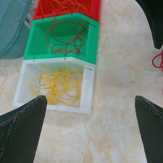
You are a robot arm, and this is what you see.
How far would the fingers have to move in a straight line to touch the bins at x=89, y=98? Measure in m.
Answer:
0.205 metres
